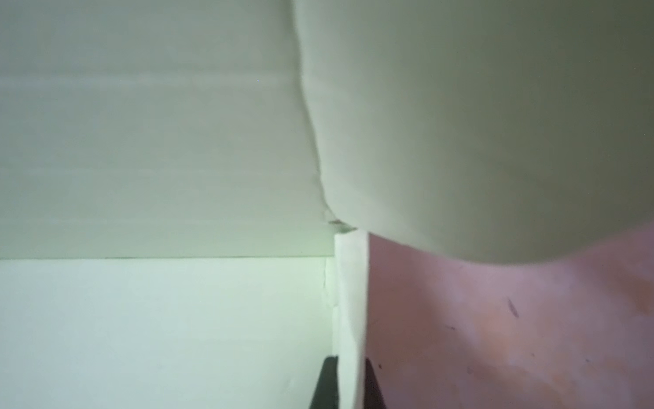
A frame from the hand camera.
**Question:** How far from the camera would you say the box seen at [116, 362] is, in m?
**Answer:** The box seen at [116, 362] has a depth from the camera of 0.116 meters.

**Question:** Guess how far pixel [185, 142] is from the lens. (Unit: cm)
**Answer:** In camera coordinates, pixel [185, 142] has a depth of 5.4 centimeters.

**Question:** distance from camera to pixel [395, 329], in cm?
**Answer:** In camera coordinates, pixel [395, 329] has a depth of 11.6 centimeters.

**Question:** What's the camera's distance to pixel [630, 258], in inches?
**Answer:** From where the picture was taken, pixel [630, 258] is about 4.4 inches away.

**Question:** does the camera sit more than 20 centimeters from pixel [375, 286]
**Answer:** No

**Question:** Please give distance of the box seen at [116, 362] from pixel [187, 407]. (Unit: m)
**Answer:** Going straight from the box seen at [116, 362] to pixel [187, 407] covers 0.034 meters.

